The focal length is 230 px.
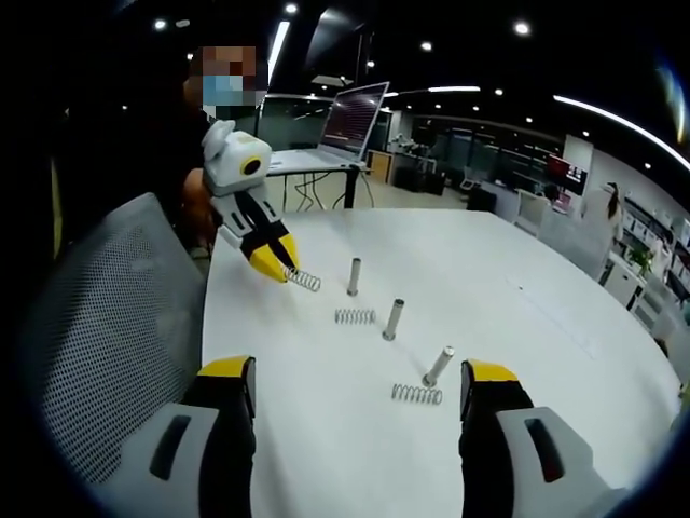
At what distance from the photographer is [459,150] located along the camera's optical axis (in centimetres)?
463.1

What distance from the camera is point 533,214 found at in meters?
1.842

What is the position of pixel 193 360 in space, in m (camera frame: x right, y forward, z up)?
(-0.195, 0.209, -0.118)

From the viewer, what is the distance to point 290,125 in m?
4.688

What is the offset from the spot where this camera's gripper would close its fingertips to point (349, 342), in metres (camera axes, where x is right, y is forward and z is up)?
(-0.009, 0.136, -0.032)

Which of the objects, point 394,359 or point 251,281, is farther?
point 251,281

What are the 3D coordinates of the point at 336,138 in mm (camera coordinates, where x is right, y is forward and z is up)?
(-55, 656, 401)

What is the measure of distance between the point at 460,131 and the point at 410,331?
5984mm

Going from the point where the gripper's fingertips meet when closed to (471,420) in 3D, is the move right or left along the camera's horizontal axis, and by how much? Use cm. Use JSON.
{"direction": "right", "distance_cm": 4.4}

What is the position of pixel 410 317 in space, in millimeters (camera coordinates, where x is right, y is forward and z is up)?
(80, 311, -77)

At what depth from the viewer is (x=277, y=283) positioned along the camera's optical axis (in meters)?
0.342

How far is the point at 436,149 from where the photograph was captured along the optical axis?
4.896 metres

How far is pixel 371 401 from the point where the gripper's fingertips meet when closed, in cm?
10.4

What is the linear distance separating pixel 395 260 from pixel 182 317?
38.1 centimetres

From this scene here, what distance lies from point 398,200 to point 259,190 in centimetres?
382.2

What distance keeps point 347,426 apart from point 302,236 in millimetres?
396

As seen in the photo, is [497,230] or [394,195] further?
[394,195]

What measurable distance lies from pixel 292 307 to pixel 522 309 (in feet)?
1.359

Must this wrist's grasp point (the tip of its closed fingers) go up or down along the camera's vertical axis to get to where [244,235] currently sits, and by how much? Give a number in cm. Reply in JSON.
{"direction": "up", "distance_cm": 9.3}

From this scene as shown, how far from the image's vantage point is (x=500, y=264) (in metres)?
0.504

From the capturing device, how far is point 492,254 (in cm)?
55.7

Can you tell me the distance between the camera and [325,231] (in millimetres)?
527

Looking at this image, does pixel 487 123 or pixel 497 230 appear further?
pixel 487 123

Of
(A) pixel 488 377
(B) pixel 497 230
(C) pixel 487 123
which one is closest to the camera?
(A) pixel 488 377

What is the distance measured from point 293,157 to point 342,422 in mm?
668

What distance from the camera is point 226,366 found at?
87 mm

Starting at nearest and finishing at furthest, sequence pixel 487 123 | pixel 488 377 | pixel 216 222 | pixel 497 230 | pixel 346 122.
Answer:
pixel 488 377 < pixel 216 222 < pixel 346 122 < pixel 497 230 < pixel 487 123
